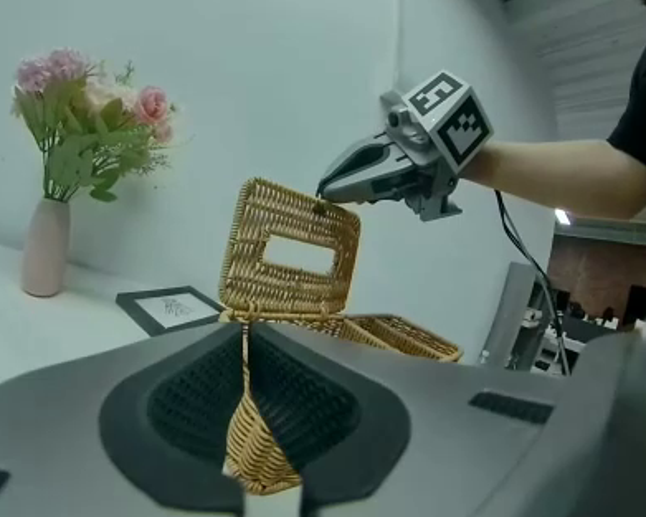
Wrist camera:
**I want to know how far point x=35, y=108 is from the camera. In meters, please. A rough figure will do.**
0.12 meters

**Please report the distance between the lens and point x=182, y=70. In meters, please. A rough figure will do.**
0.32 meters

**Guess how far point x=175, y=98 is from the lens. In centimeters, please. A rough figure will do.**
33 centimeters

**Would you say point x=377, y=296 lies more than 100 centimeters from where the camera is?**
no

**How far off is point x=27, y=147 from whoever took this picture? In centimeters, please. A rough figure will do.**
20 centimeters

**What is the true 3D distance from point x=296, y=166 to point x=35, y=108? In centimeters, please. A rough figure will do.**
45 centimeters

